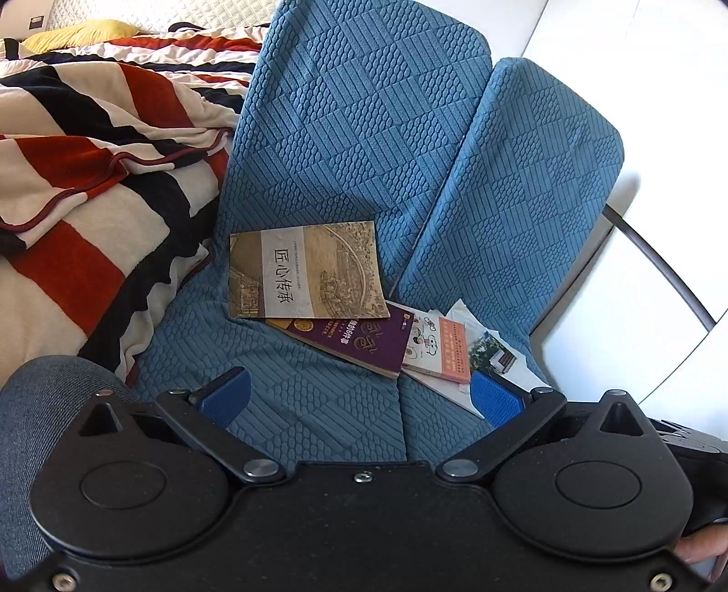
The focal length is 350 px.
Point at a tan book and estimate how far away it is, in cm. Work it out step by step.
Position in the image: (299, 272)
Endpoints: (229, 275), (378, 269)
Size in the image = √((378 - 229)² + (275 - 269)²) = 149 px
True size ≈ 26.3 cm
Depth = focal length × true size / size in the image = 350 × 26.3 / 149 = 61.8 cm
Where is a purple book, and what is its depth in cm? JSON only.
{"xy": [375, 344], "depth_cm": 55.2}
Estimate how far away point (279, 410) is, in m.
0.422
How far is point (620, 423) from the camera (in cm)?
7.6
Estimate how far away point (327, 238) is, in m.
0.616
